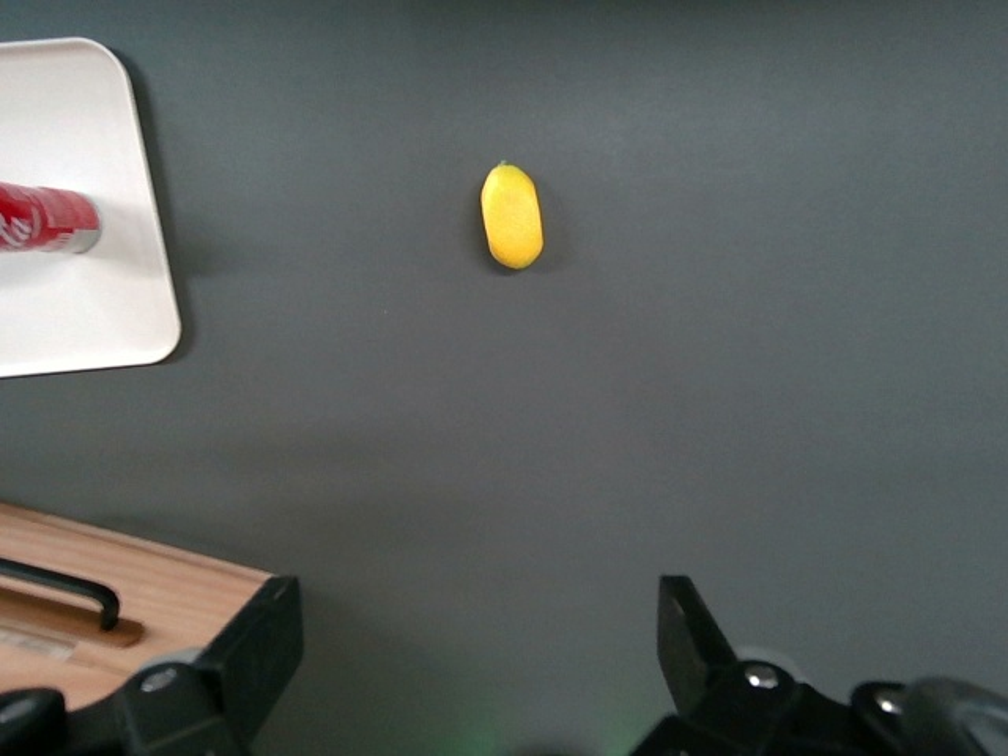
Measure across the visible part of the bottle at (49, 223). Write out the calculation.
Actual size ≈ 4.7 cm
Opposite edges: (49, 250), (50, 189)
Apparent size = √((50 - 49)² + (250 - 189)²) = 61 px
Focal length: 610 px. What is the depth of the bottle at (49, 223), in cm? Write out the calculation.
Distance from the camera = focal length × actual size / apparent size = 610 × 4.7 / 61 = 47.0 cm
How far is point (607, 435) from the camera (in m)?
0.56
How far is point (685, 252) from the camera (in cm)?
53.5
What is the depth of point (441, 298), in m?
0.53
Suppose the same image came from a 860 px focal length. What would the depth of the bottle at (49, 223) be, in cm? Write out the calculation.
Distance from the camera = focal length × actual size / apparent size = 860 × 4.7 / 61 = 66.3 cm
